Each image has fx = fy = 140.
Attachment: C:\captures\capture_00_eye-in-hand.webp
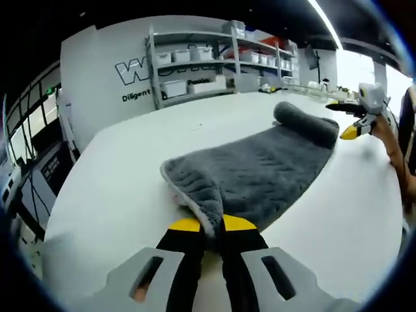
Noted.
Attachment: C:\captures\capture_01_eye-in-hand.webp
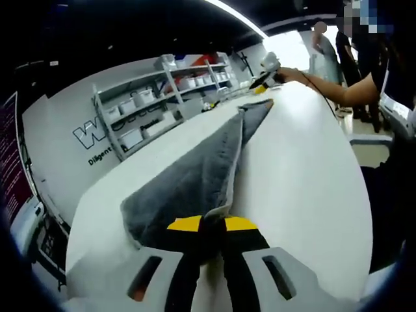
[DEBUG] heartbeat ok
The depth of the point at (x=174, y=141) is 27.3 in.
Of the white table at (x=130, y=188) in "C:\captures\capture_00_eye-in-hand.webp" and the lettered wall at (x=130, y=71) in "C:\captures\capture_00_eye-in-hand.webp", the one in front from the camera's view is the white table.
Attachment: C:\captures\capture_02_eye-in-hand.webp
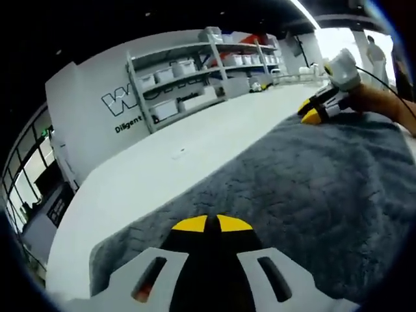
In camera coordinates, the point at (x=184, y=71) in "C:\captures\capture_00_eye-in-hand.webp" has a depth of 90.6 in.
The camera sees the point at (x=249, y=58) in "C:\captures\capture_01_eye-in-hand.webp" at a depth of 191.9 in.
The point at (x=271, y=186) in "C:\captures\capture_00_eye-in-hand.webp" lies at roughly 6.0 in from the camera.
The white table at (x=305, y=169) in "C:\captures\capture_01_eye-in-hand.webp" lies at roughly 6.1 in from the camera.
